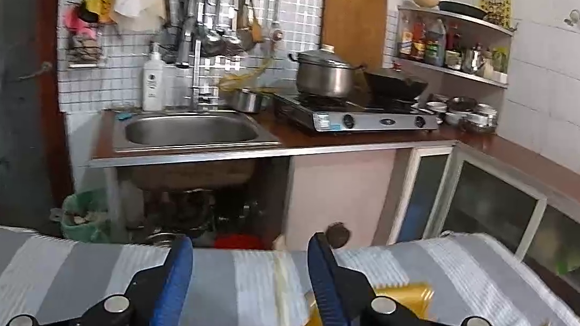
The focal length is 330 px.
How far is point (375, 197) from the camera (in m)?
1.358
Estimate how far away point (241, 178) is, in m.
1.113
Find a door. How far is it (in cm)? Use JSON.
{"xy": [2, 62], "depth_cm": 108.1}
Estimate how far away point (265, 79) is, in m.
1.493
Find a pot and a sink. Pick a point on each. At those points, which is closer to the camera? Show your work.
Pot: at (325, 73), depth ≈ 118.9 cm
Sink: at (190, 132), depth ≈ 108.0 cm
Compare the depths: 108.0 < 118.9
Closer to the camera: sink
